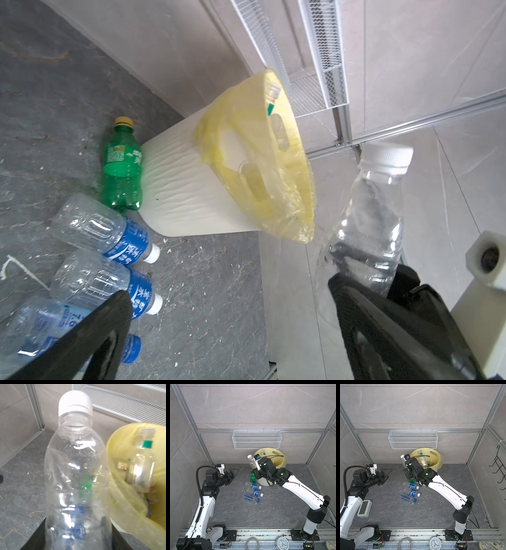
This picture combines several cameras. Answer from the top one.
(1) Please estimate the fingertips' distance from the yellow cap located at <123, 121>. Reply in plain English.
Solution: Straight-line range from the fingertips to the yellow cap located at <123, 121>: 389 millimeters.
